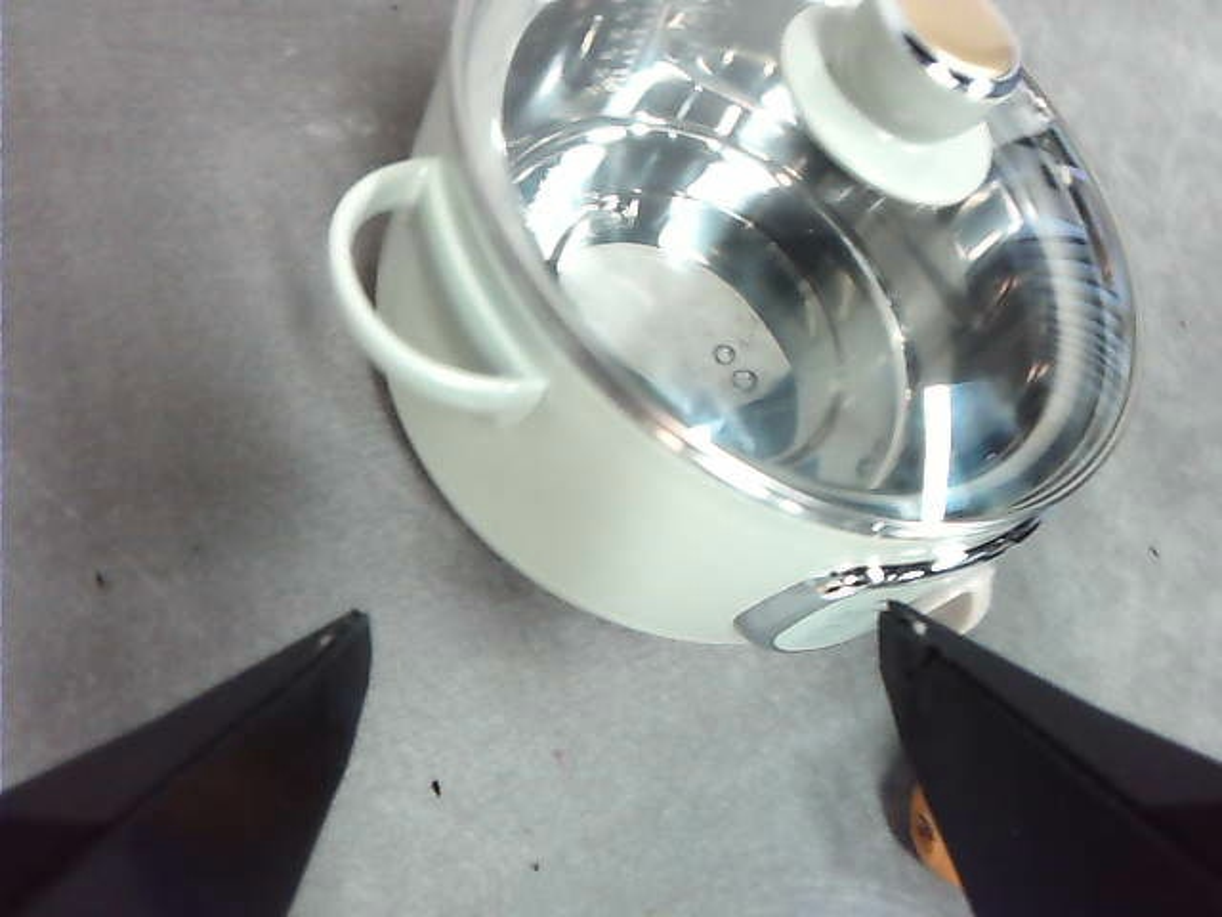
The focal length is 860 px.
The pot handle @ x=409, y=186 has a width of 3.5 centimetres.
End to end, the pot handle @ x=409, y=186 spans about 6.8 centimetres.
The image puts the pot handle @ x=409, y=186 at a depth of 23.6 centimetres.
